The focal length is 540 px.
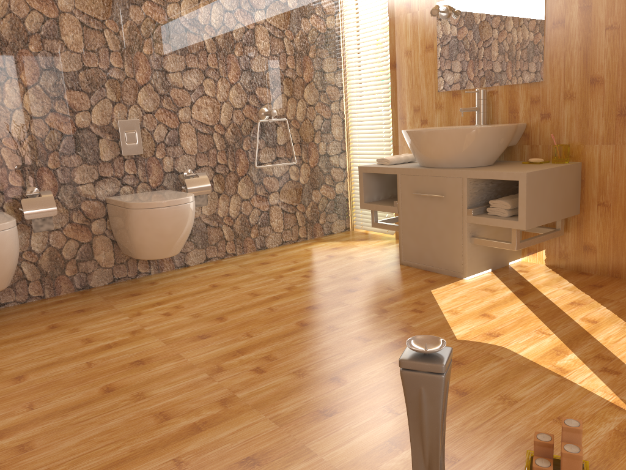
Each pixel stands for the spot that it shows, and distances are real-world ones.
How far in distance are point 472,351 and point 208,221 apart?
2.02 meters

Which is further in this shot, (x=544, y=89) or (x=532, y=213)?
(x=544, y=89)

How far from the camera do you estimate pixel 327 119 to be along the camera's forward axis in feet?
13.0

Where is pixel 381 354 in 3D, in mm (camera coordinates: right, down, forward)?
(252, 442, 2006)

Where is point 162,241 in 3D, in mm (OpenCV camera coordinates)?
(-793, 34, 2865)

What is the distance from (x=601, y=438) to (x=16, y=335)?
234 cm

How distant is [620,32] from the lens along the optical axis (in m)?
2.50

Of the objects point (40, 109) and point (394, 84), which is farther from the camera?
point (394, 84)

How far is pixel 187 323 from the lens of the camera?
2.46 m

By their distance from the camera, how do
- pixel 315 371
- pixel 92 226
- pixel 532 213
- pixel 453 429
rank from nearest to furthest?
pixel 453 429 < pixel 315 371 < pixel 532 213 < pixel 92 226

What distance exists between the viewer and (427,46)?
3.38 metres

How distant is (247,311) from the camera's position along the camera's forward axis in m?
2.57

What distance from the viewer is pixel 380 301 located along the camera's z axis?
2586mm

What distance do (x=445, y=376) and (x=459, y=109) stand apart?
267cm

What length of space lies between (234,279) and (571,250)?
72.5 inches

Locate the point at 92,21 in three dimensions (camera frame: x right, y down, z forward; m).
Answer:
(-1.19, -1.15, 2.91)

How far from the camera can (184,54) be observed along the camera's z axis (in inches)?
128

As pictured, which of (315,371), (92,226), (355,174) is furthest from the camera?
(355,174)

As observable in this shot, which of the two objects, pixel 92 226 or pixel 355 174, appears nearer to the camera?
pixel 92 226

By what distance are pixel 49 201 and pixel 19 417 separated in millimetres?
1351

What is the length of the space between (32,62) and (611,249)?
3.07 meters

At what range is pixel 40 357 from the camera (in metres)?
2.18

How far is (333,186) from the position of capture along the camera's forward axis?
13.4 ft
